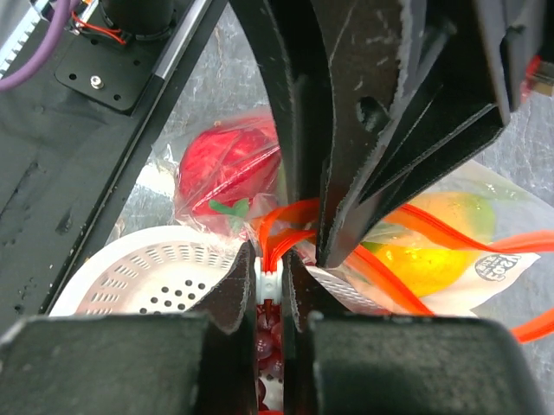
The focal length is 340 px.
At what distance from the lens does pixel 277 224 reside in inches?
4.97

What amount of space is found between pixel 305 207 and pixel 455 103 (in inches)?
2.34

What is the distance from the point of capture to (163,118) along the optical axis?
0.327m

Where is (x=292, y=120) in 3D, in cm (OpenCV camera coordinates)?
(0.5, -2.6, 10.2)

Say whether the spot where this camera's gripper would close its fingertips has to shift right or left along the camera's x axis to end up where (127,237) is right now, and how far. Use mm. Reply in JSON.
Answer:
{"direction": "left", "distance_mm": 94}

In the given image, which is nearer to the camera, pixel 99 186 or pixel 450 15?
pixel 450 15

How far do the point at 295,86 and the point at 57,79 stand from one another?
29.6 cm

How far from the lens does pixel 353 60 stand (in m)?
0.065

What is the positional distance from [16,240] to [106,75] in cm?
16.2

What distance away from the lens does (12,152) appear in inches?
11.10

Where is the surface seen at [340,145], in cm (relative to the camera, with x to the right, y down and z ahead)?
(1.7, -1.7, 9.0)

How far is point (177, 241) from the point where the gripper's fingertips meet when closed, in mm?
106

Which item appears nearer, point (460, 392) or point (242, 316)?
point (460, 392)

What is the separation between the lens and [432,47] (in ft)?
0.211

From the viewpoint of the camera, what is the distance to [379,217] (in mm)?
131

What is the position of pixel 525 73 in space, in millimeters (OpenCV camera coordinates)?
(67, -36, 90)

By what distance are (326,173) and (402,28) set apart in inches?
2.32

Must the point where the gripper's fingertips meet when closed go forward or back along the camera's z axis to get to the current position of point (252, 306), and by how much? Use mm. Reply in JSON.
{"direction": "back", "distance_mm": 65}

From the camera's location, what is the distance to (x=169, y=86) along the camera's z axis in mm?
334

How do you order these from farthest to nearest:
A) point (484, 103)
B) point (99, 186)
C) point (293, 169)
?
point (99, 186) → point (293, 169) → point (484, 103)

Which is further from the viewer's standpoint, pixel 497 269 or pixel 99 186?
pixel 99 186

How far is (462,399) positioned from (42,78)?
14.68 inches

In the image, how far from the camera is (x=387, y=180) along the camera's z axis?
4.23 inches

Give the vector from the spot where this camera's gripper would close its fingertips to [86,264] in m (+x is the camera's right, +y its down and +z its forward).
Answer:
(-0.115, 0.015, 0.059)

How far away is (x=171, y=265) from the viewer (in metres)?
0.289

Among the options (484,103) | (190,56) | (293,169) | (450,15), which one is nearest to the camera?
(450,15)
